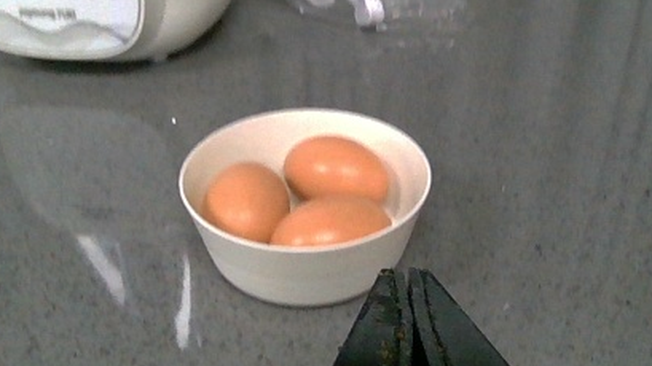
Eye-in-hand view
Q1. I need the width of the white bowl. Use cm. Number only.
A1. 11.0

